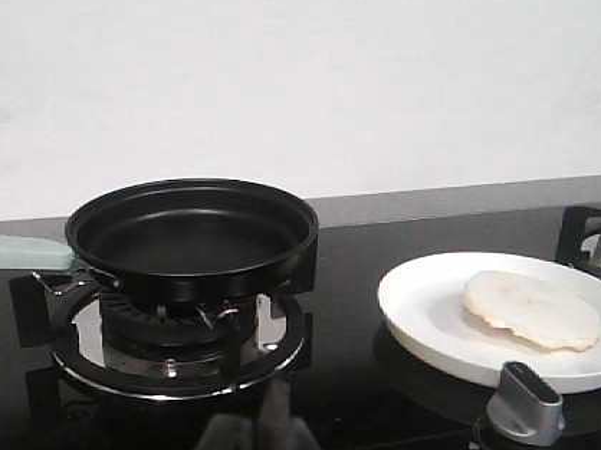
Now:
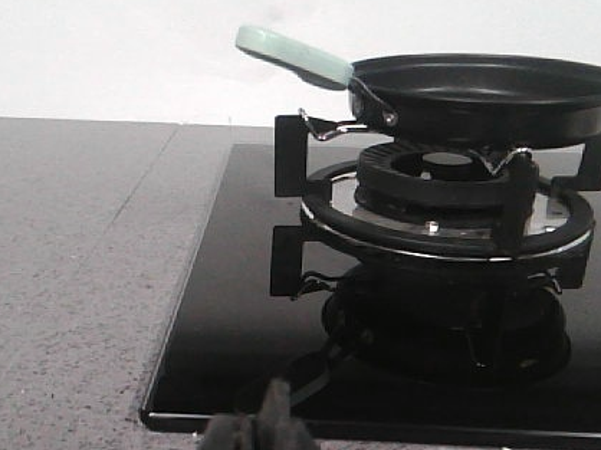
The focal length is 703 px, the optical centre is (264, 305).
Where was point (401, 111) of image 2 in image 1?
[125, 279]
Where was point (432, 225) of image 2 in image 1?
[169, 362]
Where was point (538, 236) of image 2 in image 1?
[260, 361]
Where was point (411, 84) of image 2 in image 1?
[139, 212]
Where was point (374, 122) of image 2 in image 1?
[102, 288]
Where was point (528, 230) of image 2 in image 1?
[252, 354]
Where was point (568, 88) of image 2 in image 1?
[271, 212]
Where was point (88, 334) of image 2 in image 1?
out of view
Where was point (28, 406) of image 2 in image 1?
out of view
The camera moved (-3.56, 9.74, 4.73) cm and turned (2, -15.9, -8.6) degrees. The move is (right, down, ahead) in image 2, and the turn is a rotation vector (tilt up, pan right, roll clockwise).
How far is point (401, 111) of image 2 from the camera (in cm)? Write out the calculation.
Match in image 1: (125, 279)
Lens distortion: small
Corrected for the turn = (125, 279) rotated by (-2, 15.9, 8.6) degrees = (325, 298)
Disparity in y = 298 - 111 = 187 px
Pixels from centre = 298 - 305 = -7 px
Depth = (focal length * move down - pixels from centre * move ahead) / disparity = (703 * 9.74 - (-7) * 4.73) / 187 = (6847.22 - (-33.11)) / 187 = 6880.33 / 187 = 36.8 cm
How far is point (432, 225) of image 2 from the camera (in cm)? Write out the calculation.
Match in image 1: (169, 362)
Lens distortion: small
Corrected for the turn = (169, 362) rotated by (-2, 15.9, 8.6) degrees = (355, 387)
Disparity in y = 387 - 225 = 162 px
Pixels from centre = 387 - 305 = 82 px
Depth = (focal length * move down - pixels from centre * move ahead) / disparity = (703 * 9.74 - 82 * 4.73) / 162 = (6847.22 - 387.86) / 162 = 6459.36 / 162 = 39.9 cm
